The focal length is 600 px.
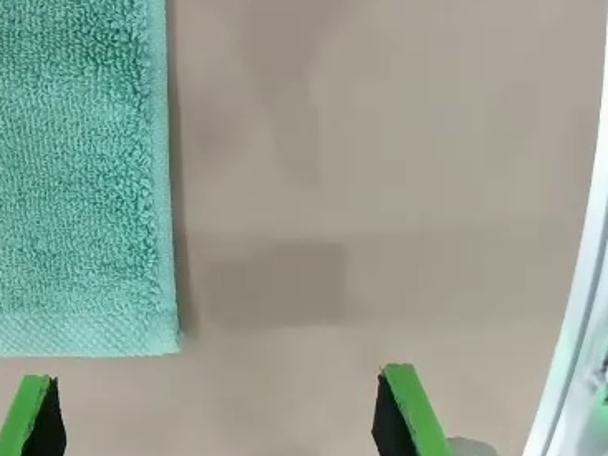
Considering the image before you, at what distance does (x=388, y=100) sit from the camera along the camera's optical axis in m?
0.17

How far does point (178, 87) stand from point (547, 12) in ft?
0.37

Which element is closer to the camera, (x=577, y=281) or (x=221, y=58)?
(x=221, y=58)

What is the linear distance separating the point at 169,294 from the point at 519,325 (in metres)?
0.12

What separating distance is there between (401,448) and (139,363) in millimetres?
107

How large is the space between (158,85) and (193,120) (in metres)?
0.01

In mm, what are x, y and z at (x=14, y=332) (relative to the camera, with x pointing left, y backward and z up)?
(98, -186, -36)

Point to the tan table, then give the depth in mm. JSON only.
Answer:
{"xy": [386, 63], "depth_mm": 167}

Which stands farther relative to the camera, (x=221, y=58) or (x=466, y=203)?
(x=466, y=203)

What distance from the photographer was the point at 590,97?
6.95 inches

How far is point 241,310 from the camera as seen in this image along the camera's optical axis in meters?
0.19

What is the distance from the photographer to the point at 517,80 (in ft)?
0.57

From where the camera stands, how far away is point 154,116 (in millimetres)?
165

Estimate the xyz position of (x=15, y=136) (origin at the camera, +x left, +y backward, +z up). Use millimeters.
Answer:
(85, -163, 27)

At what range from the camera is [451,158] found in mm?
179

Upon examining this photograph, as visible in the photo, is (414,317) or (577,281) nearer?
(414,317)

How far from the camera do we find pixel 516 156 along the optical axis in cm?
18.1

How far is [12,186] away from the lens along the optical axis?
168 millimetres
